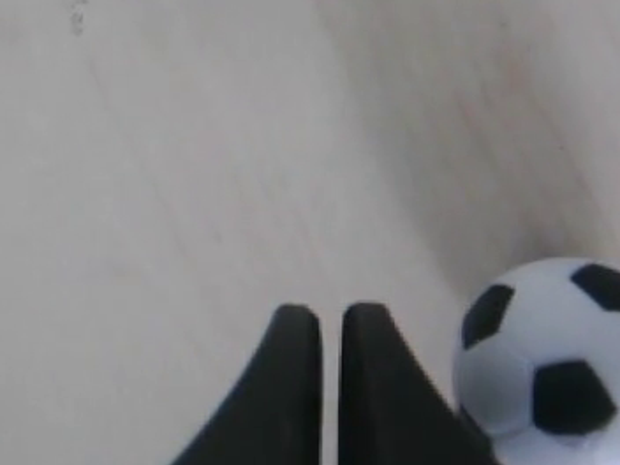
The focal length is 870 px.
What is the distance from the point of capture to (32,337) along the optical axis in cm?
16.7

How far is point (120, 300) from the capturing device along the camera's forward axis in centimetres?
16.2

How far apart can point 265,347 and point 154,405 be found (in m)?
0.067

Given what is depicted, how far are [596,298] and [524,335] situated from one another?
0.011 meters

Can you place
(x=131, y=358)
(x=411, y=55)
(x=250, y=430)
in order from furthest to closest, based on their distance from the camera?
(x=131, y=358) > (x=411, y=55) > (x=250, y=430)

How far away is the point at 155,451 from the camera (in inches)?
6.51

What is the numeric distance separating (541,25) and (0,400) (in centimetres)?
12.0

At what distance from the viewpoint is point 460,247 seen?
0.147 meters

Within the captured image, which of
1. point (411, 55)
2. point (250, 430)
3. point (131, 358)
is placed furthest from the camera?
point (131, 358)

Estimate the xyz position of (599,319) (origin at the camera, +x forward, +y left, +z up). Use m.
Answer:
(0.112, -0.037, -0.011)

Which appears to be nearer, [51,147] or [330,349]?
[330,349]

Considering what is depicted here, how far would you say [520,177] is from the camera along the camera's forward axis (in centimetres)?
14.3

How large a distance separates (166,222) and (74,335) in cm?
2.8

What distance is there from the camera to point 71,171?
0.159m

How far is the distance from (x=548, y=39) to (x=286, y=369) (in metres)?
0.073

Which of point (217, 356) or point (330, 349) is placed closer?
point (330, 349)

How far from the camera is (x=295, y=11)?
0.477 feet

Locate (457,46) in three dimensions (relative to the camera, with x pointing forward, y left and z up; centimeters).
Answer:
(14.1, -2.4, 3.1)

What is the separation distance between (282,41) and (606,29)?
0.175 ft

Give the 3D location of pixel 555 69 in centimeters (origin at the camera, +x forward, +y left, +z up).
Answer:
(13.8, -4.0, 2.6)

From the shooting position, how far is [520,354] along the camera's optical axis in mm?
114

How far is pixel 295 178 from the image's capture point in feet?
0.494

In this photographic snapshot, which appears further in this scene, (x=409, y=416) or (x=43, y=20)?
(x=43, y=20)
